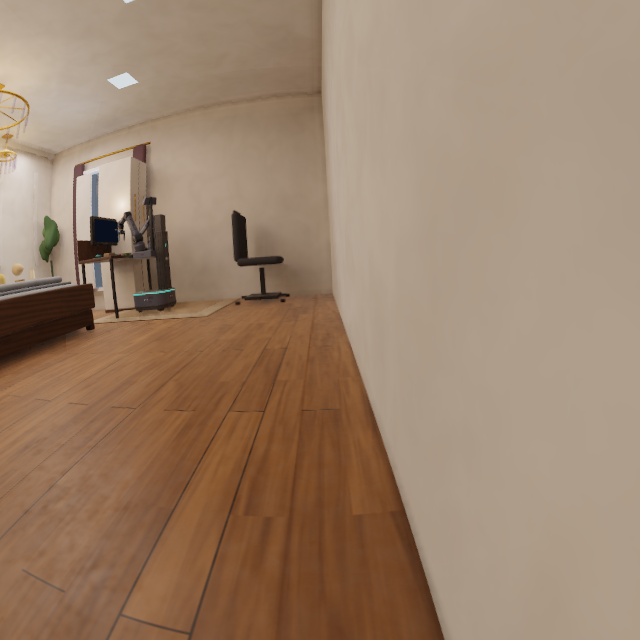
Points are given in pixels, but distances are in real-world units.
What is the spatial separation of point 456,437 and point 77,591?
68.0cm

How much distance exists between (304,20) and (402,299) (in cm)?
337.6

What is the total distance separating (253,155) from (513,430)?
15.495ft

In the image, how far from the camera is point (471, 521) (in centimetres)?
27.7

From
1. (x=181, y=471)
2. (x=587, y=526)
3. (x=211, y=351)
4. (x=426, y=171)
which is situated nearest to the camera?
(x=587, y=526)

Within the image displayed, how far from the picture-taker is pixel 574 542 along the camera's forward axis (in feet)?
0.40

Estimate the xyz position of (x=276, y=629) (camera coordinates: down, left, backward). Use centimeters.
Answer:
(45.6, 6.4, -31.9)

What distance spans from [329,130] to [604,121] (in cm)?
306.0

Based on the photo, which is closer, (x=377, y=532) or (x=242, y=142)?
(x=377, y=532)

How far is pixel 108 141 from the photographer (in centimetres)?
400.0

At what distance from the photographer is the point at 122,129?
13.021 ft

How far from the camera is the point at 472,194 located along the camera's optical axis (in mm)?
272

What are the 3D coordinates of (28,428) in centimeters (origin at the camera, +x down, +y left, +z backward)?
(41.3, 111.0, -82.7)

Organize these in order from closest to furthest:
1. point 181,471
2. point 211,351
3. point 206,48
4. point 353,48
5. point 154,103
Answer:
point 181,471 → point 353,48 → point 211,351 → point 206,48 → point 154,103

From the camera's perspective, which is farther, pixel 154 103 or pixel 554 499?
pixel 154 103

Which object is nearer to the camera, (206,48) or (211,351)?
(211,351)

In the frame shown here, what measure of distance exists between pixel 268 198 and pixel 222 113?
1.58 meters

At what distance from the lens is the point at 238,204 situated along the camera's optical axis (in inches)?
167.70

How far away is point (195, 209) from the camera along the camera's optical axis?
13.992 ft

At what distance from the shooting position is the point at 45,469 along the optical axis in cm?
62.9

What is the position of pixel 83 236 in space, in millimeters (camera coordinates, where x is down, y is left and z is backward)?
(-1357, 3845, -4161)

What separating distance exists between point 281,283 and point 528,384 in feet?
14.32

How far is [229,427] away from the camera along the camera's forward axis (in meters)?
0.96
